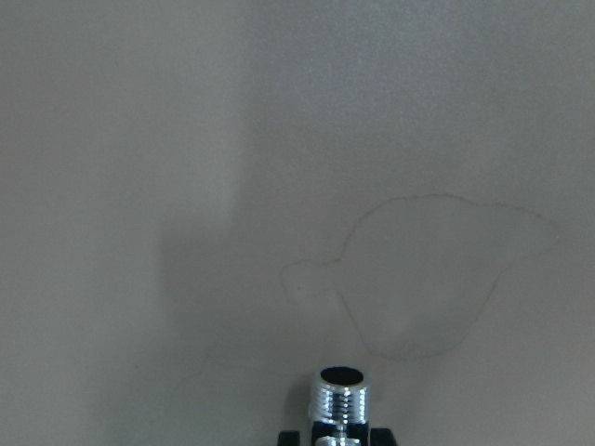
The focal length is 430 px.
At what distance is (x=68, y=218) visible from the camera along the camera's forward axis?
0.17 metres

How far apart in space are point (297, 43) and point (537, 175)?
0.343ft

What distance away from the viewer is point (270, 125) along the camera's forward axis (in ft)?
0.53

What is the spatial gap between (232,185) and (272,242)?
27 mm

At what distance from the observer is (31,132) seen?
0.537ft

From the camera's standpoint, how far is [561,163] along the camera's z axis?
0.17 meters

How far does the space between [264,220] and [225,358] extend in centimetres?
5.9

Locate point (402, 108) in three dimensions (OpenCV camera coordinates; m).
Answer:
(0.039, -0.043, 0.162)

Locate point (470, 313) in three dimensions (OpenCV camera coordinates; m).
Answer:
(0.070, 0.037, 0.174)

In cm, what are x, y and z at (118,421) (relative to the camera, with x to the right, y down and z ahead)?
(-7.5, 8.4, 18.1)

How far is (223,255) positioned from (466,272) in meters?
0.10

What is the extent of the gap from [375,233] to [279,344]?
59 millimetres

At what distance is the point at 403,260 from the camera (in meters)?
0.17

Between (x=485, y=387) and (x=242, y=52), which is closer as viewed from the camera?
(x=242, y=52)

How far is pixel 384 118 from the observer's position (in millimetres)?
162

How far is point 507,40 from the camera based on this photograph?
0.16m

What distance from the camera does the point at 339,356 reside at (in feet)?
0.58

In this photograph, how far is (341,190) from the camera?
0.546ft

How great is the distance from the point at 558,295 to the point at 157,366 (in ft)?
0.54
